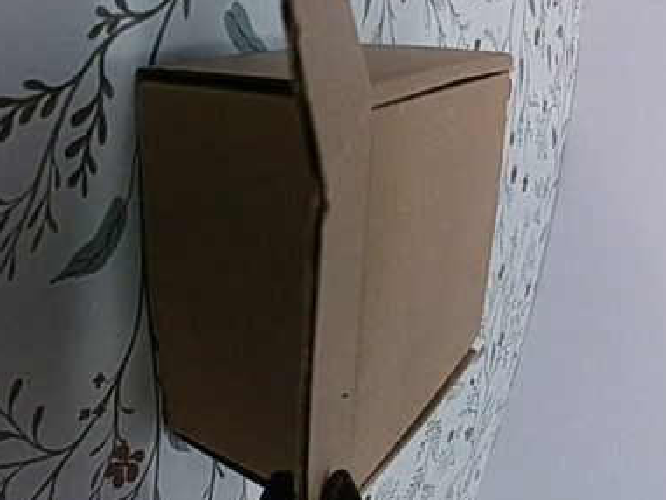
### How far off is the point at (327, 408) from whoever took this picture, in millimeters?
94

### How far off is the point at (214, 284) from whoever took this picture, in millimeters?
138

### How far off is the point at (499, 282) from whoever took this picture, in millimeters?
465

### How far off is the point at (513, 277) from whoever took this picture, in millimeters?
501

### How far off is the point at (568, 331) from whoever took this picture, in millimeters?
591

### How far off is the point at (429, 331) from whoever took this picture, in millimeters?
172

